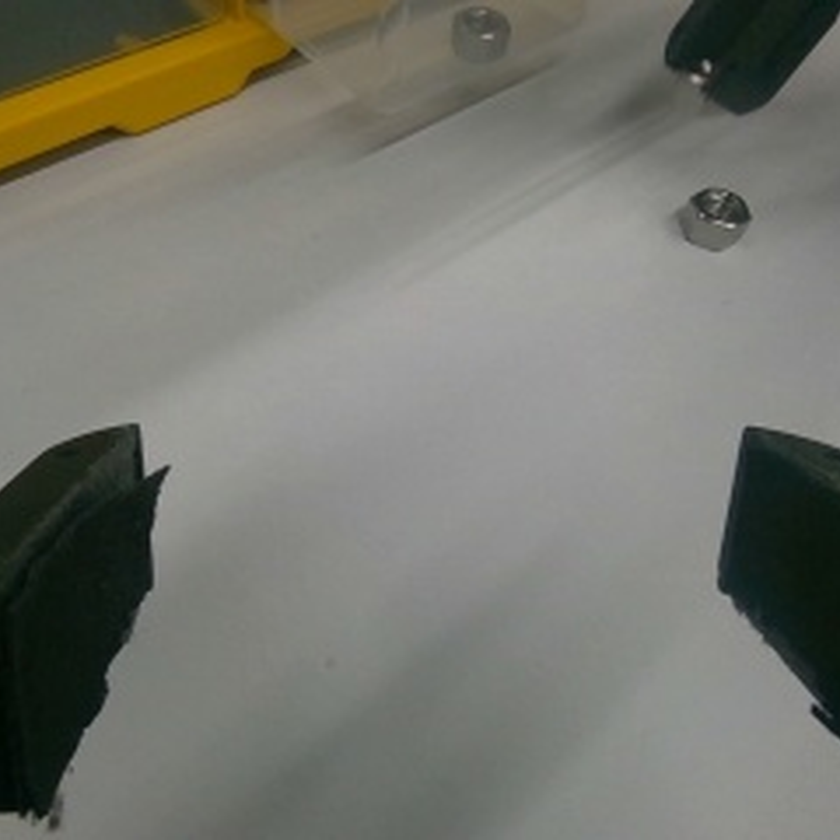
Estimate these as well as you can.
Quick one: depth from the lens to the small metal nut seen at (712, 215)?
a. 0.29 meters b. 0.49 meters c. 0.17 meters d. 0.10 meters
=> a.
